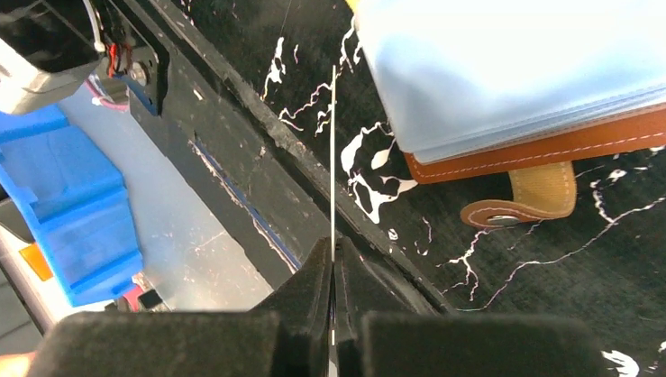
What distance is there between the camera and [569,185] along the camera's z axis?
0.133 m

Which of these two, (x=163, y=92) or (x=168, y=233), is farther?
(x=168, y=233)

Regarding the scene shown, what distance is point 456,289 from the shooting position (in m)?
0.192

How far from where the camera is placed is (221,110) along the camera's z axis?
28.1cm

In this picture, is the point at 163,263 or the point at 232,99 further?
the point at 163,263

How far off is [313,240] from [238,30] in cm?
13.9

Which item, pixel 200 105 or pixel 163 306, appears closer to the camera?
pixel 200 105

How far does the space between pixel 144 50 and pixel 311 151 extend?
180mm

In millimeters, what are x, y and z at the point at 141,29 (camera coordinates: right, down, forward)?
(-146, -122, 301)

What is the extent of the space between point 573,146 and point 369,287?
8.2 centimetres

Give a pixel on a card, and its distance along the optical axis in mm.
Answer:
(333,152), 207 mm

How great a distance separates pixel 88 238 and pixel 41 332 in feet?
5.495

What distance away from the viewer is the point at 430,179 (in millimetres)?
165

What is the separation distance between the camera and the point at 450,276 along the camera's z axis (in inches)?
7.54

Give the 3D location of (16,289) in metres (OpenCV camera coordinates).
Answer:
(-1.436, 0.456, 1.768)

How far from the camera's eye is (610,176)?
125mm

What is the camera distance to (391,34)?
0.474 feet

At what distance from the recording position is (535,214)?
0.144 metres
